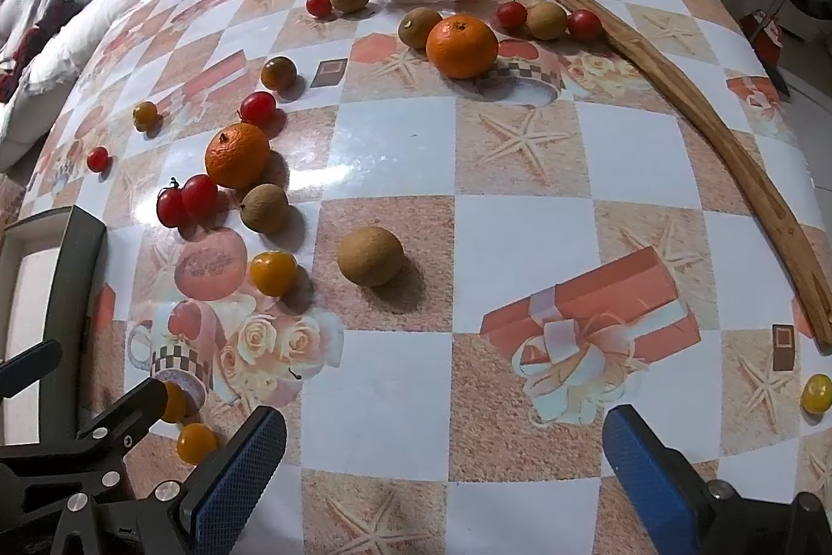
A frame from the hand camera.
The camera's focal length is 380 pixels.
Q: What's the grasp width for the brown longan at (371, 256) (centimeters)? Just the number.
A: 2.8
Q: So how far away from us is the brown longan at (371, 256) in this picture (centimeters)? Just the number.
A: 14.5
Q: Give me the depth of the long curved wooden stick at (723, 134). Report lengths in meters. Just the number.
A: 0.158
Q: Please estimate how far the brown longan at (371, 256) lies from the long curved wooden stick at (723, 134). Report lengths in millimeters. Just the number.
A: 206
